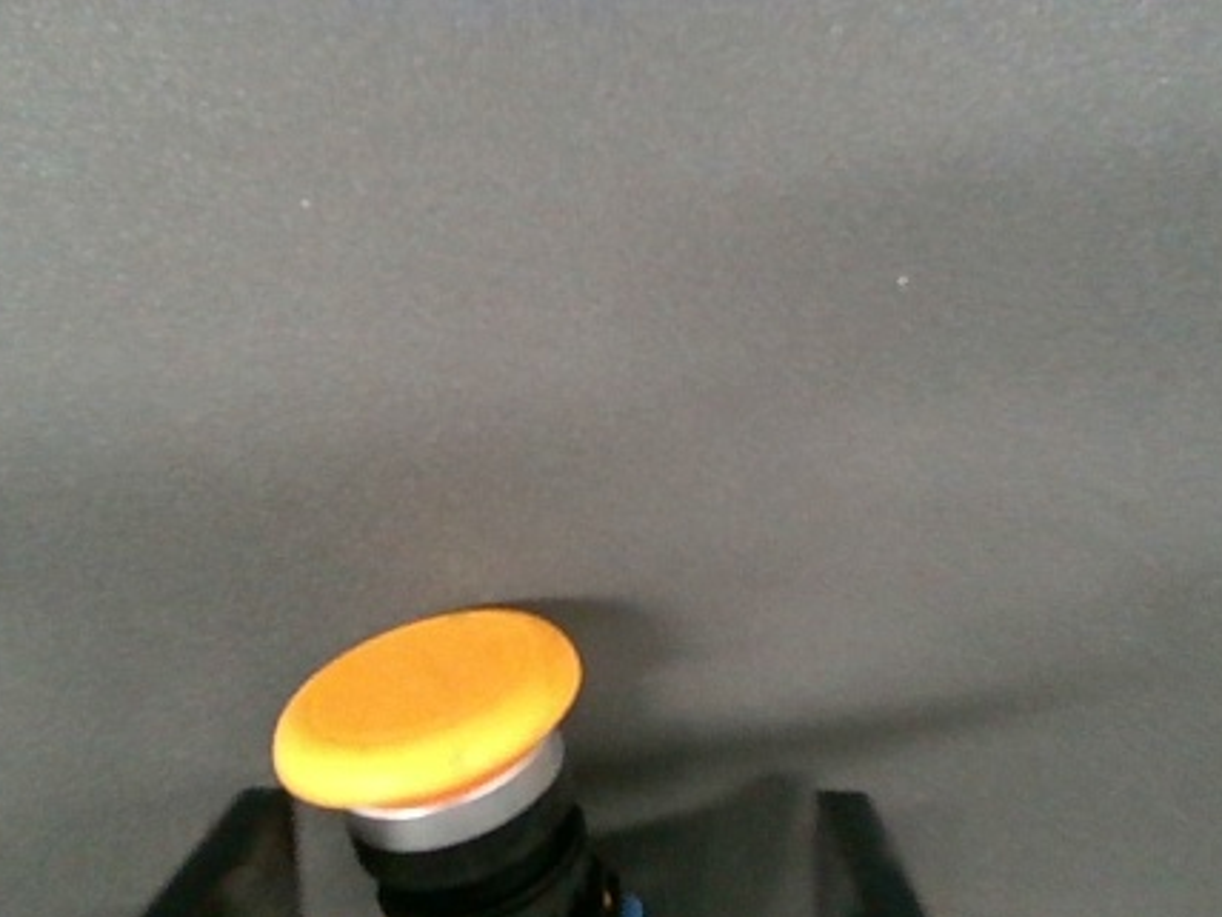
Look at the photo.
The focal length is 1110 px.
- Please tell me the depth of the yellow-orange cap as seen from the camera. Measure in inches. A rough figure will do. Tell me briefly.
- Measured from the camera, the yellow-orange cap is 5 in away.
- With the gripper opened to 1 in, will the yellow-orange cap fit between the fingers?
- no
